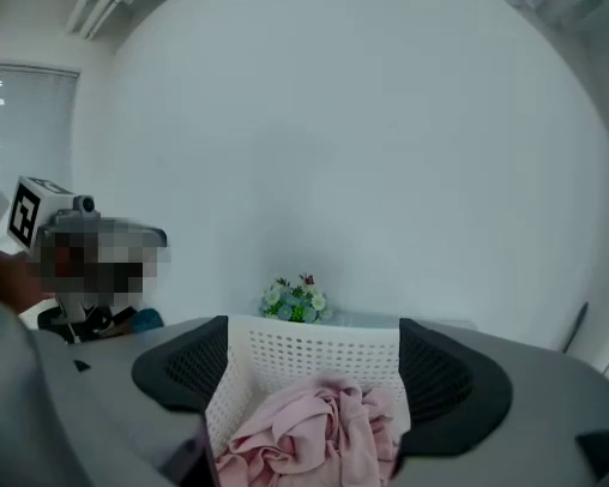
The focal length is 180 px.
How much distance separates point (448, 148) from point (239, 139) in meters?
0.67

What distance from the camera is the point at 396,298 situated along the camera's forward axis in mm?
561

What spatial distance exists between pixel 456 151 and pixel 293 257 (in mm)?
603

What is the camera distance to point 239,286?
0.71m

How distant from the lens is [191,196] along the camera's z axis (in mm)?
700

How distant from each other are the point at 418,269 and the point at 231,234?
670 millimetres

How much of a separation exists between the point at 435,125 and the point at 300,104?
40.2 cm

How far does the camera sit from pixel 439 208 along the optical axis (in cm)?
43.7

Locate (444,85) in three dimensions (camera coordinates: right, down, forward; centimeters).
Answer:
(39.1, -43.2, 31.9)

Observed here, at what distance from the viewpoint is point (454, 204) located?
1.371 feet

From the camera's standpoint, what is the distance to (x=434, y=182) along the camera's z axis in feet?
1.38

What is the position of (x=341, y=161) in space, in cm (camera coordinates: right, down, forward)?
(10.6, -23.8, 49.0)

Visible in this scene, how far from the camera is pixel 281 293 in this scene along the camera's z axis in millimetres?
474

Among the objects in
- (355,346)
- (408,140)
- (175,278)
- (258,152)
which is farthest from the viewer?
(175,278)

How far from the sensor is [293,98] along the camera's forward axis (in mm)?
469

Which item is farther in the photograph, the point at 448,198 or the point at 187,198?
the point at 187,198

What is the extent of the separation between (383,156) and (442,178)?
18.1 centimetres

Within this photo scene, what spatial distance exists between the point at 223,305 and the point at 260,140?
0.68 metres

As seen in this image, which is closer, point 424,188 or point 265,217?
point 424,188

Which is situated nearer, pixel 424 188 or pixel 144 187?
pixel 424 188

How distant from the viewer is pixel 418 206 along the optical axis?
457 mm

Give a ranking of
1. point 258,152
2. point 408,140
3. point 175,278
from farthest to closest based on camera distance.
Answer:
point 175,278 → point 258,152 → point 408,140

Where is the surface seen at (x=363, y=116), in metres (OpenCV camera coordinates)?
(0.167, -0.354, 0.427)
